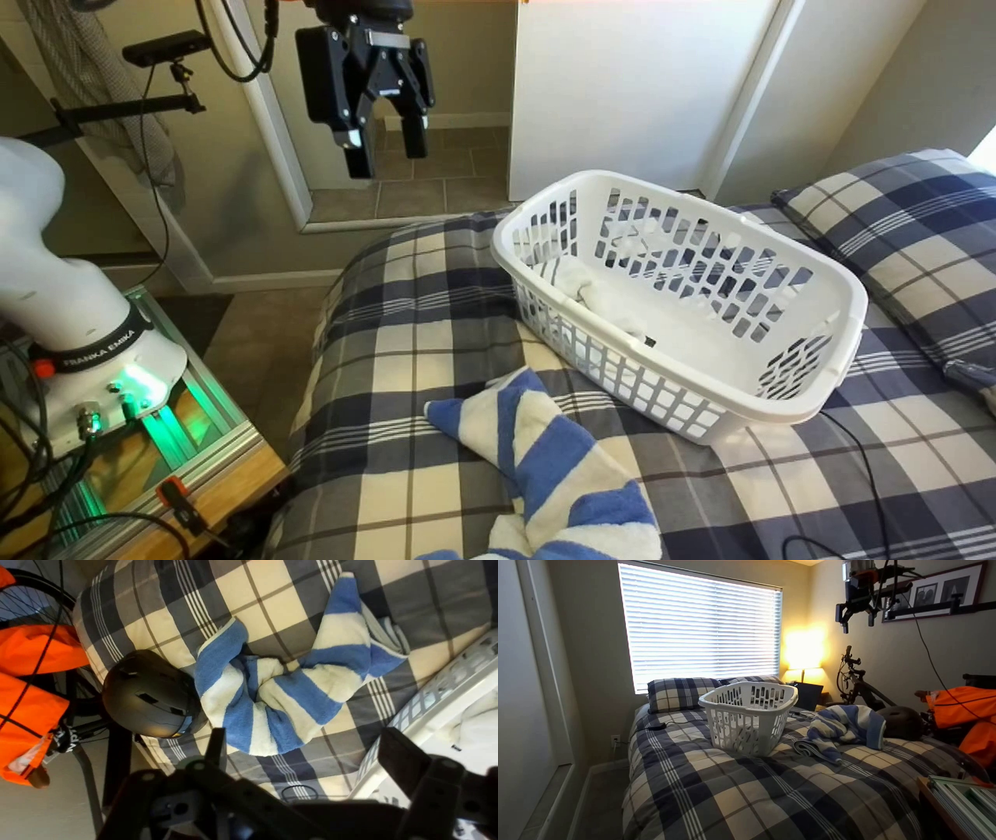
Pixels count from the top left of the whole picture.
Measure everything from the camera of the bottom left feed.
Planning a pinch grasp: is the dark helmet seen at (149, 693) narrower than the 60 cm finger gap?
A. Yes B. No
A.
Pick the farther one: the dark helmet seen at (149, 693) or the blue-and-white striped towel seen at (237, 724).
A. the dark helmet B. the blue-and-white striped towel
A.
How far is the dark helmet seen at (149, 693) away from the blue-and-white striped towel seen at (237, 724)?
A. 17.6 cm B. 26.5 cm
B.
